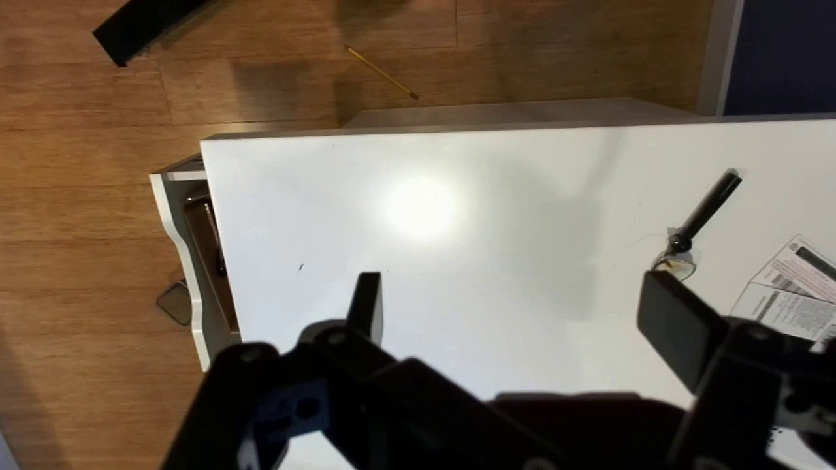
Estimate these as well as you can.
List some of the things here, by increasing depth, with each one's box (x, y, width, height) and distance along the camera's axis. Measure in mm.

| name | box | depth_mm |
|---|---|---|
| black handled utensil | [667, 169, 75, 86] | 372 |
| white paper document | [731, 235, 105, 235] | 399 |
| open white drawer | [150, 155, 91, 216] | 707 |
| brown item in drawer | [184, 189, 55, 143] | 763 |
| black rectangular object | [724, 0, 112, 115] | 925 |
| black rectangular object | [93, 0, 119, 67] | 957 |

